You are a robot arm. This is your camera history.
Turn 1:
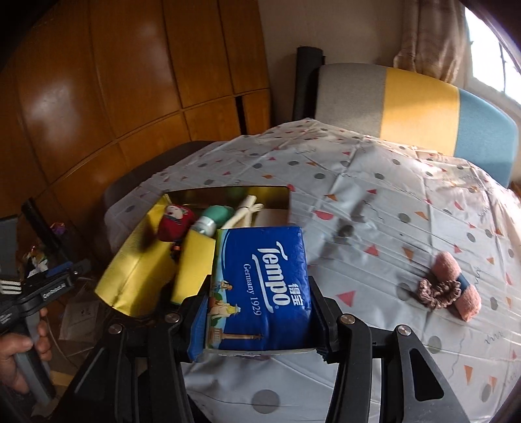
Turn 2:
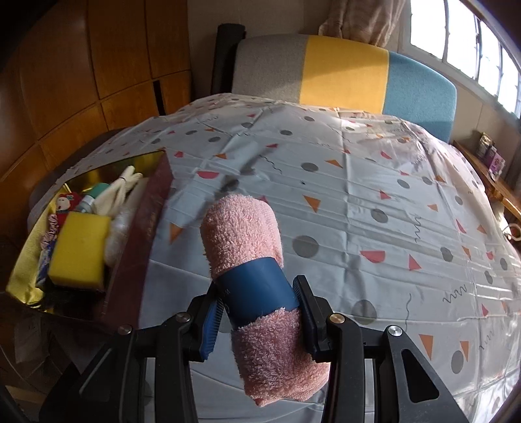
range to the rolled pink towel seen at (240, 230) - 105 millimeters
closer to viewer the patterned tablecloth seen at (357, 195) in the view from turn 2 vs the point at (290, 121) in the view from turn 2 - the patterned tablecloth seen at (357, 195) in the view from turn 2
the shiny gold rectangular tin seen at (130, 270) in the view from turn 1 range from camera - 308 millimeters
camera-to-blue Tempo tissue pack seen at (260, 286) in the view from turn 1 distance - 94 millimeters
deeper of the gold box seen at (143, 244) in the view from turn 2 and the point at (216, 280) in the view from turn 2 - the gold box seen at (143, 244) in the view from turn 2
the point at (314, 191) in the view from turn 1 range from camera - 414 millimeters
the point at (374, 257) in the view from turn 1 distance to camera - 272 millimeters
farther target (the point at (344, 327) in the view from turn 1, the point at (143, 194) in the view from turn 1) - the point at (143, 194) in the view from turn 1
